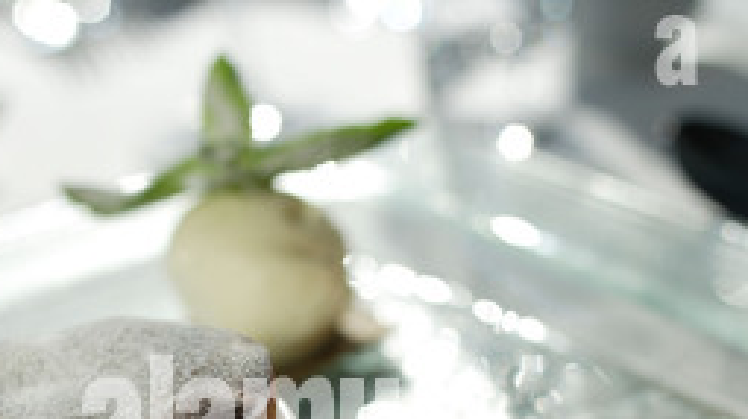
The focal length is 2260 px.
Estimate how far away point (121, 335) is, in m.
0.47
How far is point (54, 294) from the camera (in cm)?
62.0
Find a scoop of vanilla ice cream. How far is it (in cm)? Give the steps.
Pixel: (262, 271)
Edges: (183, 221), (338, 317)
Span in the image = √((338 − 183)² + (317 − 221)²) = 182 px
Real span ≈ 4.6 cm
Distance = focal length × real span ÷ span in the image = 2260 × 4.6 ÷ 182 = 57.1 cm
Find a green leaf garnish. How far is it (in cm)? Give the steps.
Pixel: (239, 150)
Edges: (63, 188), (412, 121)
Span in the image = √((412 − 63)² + (188 − 121)²) = 355 px
Real span ≈ 8.9 cm
Distance = focal length × real span ÷ span in the image = 2260 × 8.9 ÷ 355 = 56.7 cm
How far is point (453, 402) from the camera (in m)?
0.55
